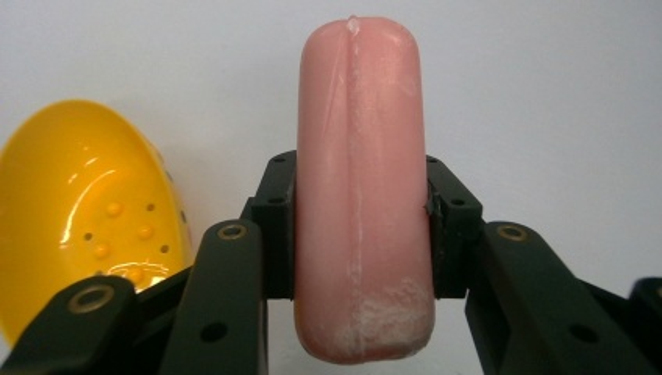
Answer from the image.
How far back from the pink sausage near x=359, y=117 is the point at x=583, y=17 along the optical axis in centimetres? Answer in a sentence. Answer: Relative to the pink sausage near x=359, y=117, the point at x=583, y=17 is further back by 20.6 cm.
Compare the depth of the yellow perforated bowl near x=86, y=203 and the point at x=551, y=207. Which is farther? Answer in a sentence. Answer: Between the yellow perforated bowl near x=86, y=203 and the point at x=551, y=207, the more distant from the lens is the point at x=551, y=207.
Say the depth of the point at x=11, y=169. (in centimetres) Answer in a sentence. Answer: The point at x=11, y=169 has a depth from the camera of 14.5 cm.
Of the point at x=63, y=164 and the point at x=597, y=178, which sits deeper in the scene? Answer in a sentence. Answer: Of the point at x=63, y=164 and the point at x=597, y=178, the one with the larger depth is the point at x=597, y=178.
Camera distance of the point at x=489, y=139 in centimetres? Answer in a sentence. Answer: Measured from the camera, the point at x=489, y=139 is 23.0 cm away.
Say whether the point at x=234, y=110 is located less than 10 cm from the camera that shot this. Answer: Nope
